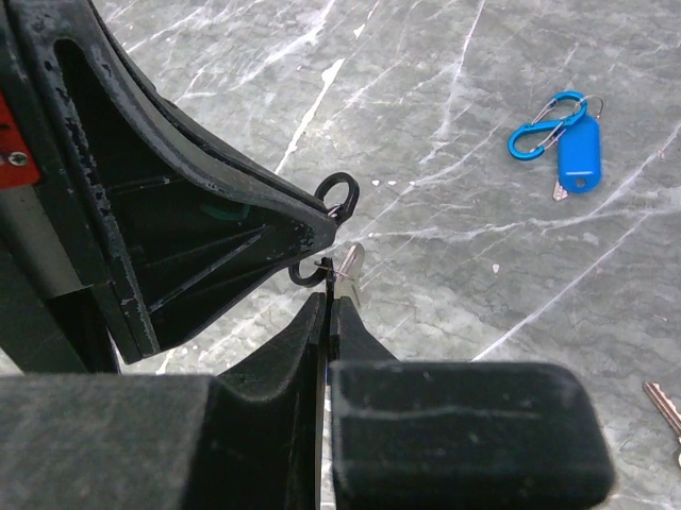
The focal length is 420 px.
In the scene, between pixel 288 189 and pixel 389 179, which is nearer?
pixel 288 189

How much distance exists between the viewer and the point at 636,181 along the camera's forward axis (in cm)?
23.6

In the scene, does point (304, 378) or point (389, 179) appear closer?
point (304, 378)

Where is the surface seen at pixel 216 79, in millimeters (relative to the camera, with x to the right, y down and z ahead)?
(-104, -137, 329)

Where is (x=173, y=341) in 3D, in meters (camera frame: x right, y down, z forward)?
(-0.054, 0.028, 0.128)

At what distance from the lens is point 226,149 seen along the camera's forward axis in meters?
0.13

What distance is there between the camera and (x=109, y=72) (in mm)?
73

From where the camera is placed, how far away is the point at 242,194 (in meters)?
0.11

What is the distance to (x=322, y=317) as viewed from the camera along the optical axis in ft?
0.38

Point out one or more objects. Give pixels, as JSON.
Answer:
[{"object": "silver key", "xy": [348, 260]}]

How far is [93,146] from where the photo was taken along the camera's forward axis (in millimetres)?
82

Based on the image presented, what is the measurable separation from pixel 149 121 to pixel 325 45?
259 mm

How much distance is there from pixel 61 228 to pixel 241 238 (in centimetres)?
5.6

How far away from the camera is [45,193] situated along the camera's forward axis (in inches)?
2.96

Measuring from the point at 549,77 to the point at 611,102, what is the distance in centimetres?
3.9

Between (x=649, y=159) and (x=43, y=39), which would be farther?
(x=649, y=159)

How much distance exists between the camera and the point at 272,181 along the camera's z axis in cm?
14.3
